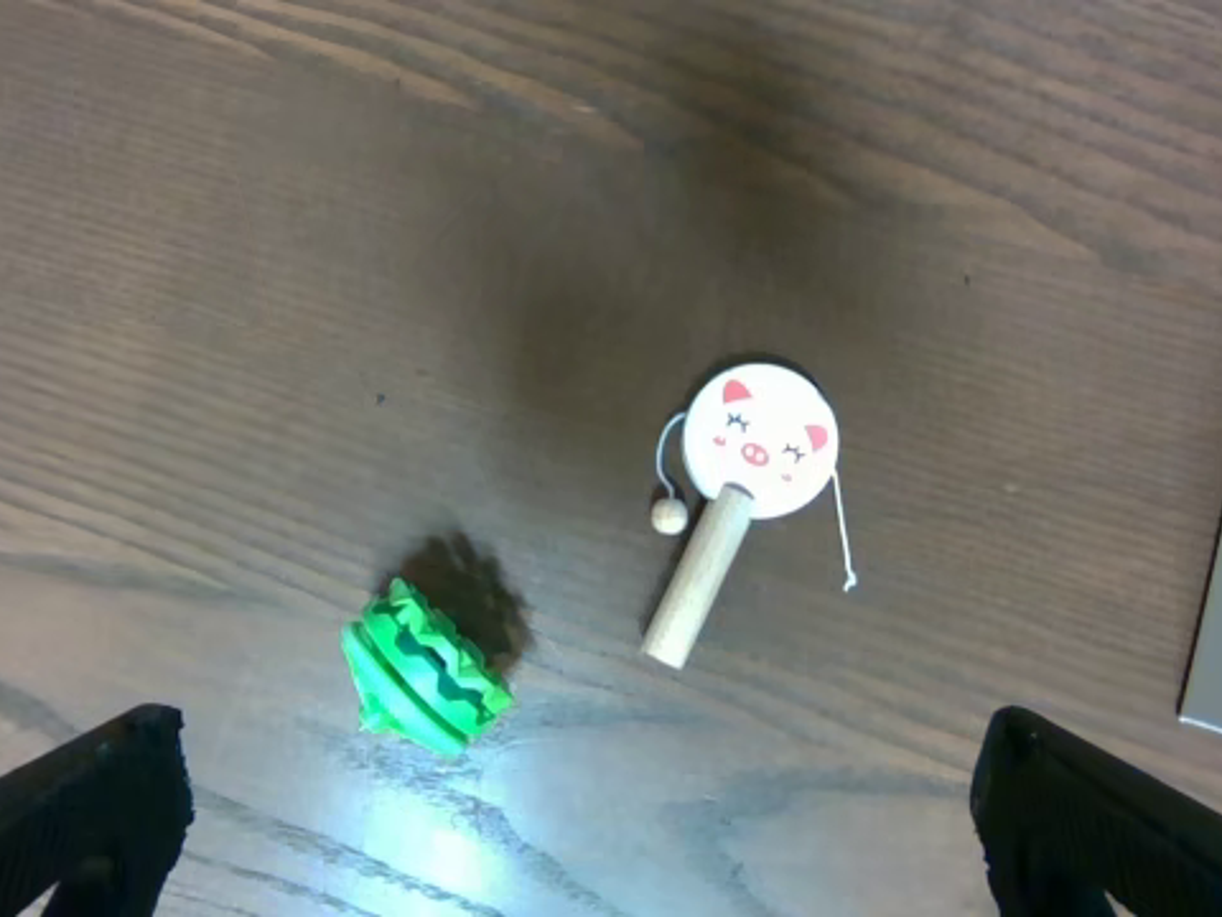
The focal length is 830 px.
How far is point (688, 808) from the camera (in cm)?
26.9
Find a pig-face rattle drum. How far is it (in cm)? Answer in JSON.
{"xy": [757, 431], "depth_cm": 26.8}
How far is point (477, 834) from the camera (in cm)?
26.9
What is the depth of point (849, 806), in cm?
26.9
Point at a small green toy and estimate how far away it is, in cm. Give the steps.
Position in the image: (436, 699)
Opposite edges: (356, 622), (471, 737)
Apparent span = √((471 - 356)² + (737 - 622)²) = 163 px
Physical span ≈ 4.6 cm
Distance from the camera = focal length · physical span / apparent span = 830 · 4.6 / 163 = 23.4 cm
